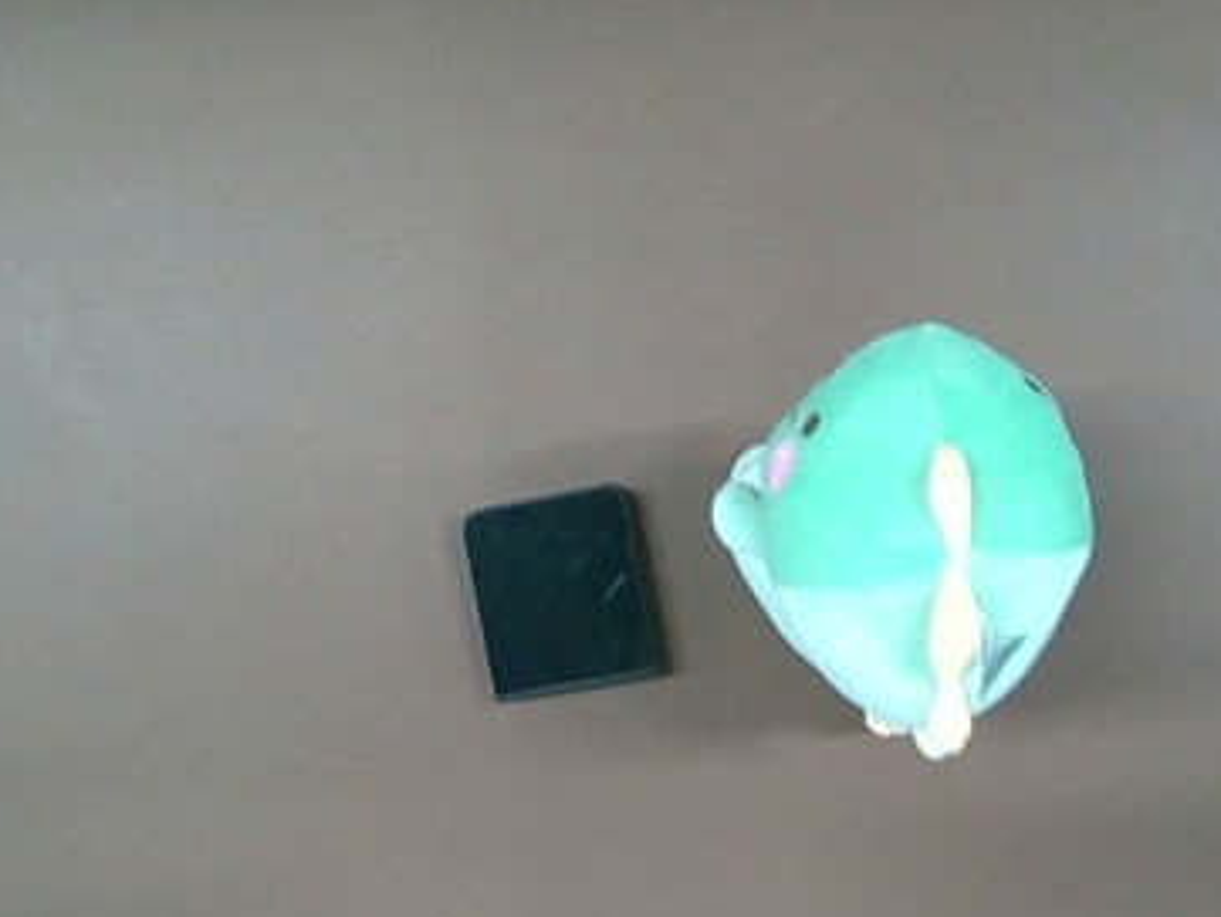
A grasp on the plush requires a jaw opening of about four inches.
The range from the camera to the plush is fifteen inches.
